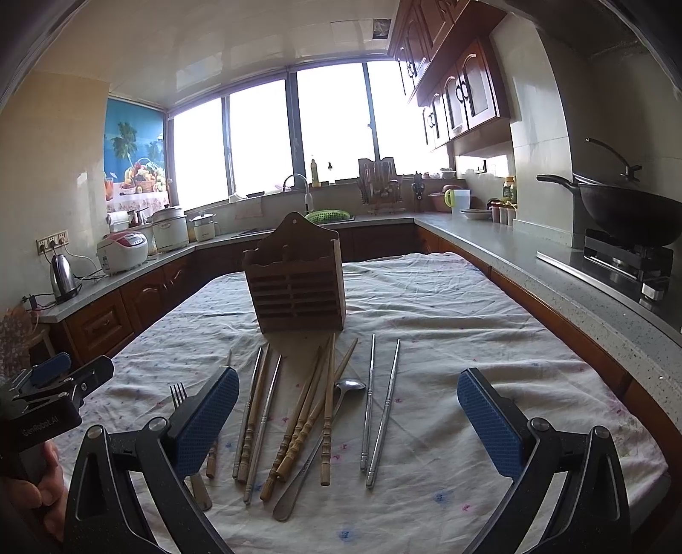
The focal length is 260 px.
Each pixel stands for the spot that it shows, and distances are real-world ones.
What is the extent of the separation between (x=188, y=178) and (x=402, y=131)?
191.5 centimetres

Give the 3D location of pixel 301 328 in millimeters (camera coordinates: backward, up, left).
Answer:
(-397, -57, 68)

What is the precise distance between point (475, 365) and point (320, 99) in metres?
2.201

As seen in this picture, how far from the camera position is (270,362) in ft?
1.060

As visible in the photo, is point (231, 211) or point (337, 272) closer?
point (337, 272)

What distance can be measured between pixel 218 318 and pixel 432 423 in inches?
16.51

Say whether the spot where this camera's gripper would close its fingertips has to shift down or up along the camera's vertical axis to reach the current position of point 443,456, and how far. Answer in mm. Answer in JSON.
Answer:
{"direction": "down", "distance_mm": 94}

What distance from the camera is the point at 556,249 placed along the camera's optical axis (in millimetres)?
513

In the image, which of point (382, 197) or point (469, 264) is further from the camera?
point (382, 197)

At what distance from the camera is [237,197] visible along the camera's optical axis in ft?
6.183

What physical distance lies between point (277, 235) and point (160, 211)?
4.962ft

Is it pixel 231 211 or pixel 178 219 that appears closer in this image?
pixel 178 219

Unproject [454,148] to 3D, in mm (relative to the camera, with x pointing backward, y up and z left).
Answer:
(-1641, 1081, -815)

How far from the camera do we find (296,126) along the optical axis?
1758mm

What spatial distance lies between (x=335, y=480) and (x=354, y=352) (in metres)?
0.182

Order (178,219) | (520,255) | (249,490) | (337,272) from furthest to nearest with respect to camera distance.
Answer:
1. (178,219)
2. (520,255)
3. (337,272)
4. (249,490)

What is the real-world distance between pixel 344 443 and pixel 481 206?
1.724m

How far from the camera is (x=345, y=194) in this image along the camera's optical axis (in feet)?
5.929

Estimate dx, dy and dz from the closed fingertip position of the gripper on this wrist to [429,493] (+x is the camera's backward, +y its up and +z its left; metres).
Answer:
(-0.008, -0.106, -0.058)

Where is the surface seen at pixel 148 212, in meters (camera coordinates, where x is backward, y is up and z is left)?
(-1.663, 0.662, 1.649)

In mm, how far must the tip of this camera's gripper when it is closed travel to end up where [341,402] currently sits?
133

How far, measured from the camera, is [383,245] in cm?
142.2

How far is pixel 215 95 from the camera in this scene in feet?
5.333

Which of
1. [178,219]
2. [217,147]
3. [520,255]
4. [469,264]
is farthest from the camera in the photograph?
[217,147]

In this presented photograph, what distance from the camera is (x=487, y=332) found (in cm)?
32.2

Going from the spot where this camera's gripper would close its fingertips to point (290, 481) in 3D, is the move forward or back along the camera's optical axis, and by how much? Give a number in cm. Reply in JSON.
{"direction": "forward", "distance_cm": 3.0}

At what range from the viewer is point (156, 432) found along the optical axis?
2.17 inches
